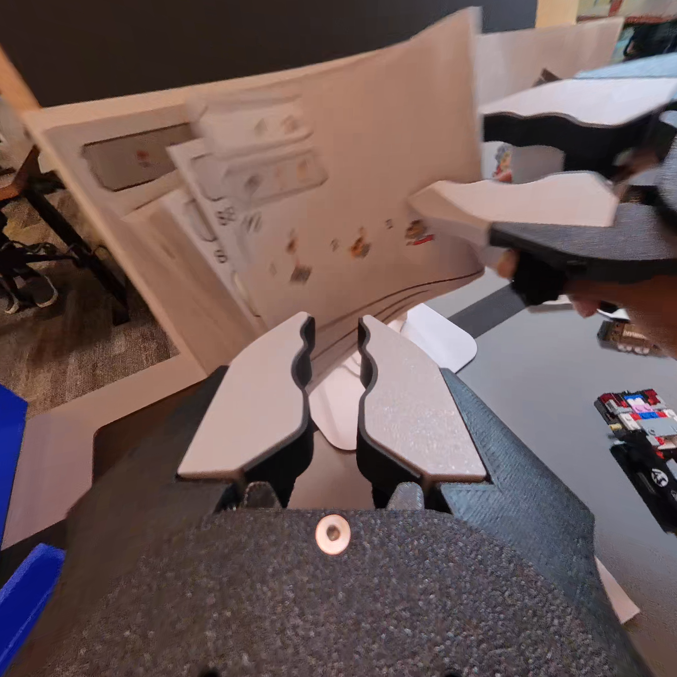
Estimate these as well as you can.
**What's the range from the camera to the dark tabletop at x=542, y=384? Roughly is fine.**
About 32 cm.

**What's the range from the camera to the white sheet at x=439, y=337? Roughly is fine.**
About 38 cm.

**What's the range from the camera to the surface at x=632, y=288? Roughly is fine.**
About 13 cm.

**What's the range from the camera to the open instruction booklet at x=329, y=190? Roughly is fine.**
About 15 cm.

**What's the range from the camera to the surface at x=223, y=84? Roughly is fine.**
About 12 cm.

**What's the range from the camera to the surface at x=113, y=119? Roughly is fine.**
About 11 cm.

